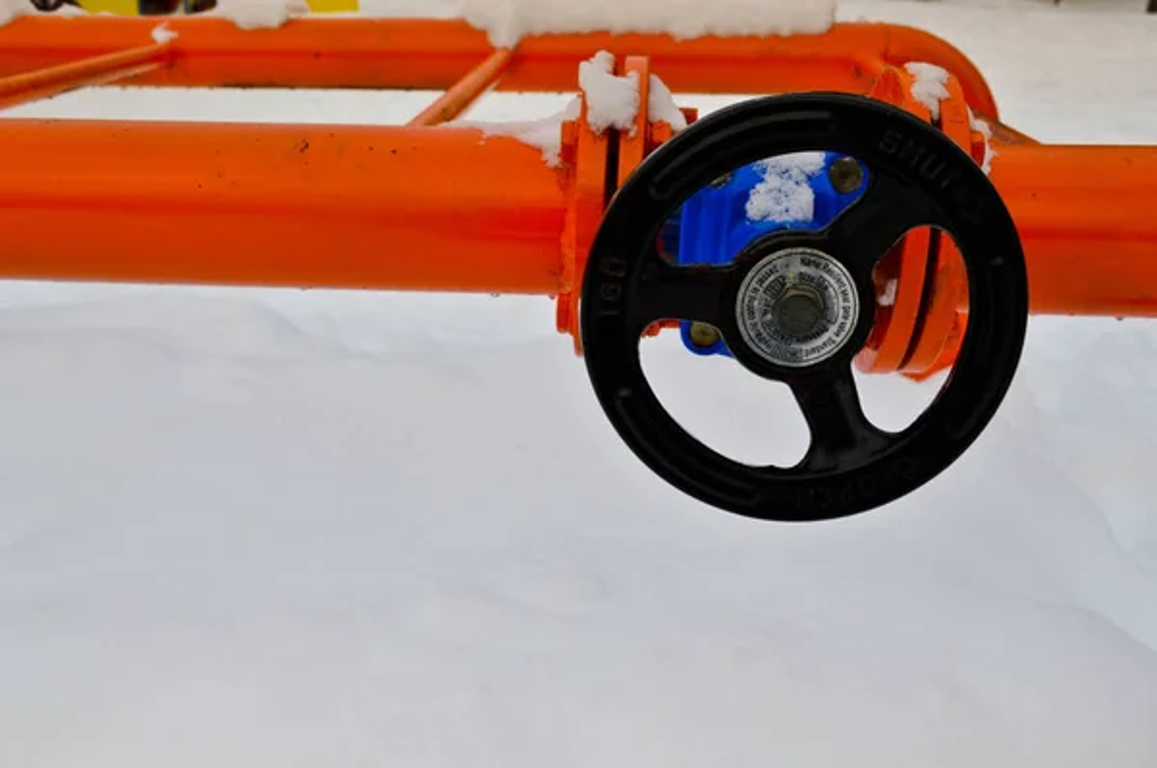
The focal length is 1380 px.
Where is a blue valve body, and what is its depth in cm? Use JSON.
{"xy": [770, 209], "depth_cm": 47.9}
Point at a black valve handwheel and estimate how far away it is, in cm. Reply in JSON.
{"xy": [766, 317], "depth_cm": 46.7}
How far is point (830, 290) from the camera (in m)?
0.47
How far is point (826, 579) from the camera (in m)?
0.70
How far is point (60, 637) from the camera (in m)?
0.66
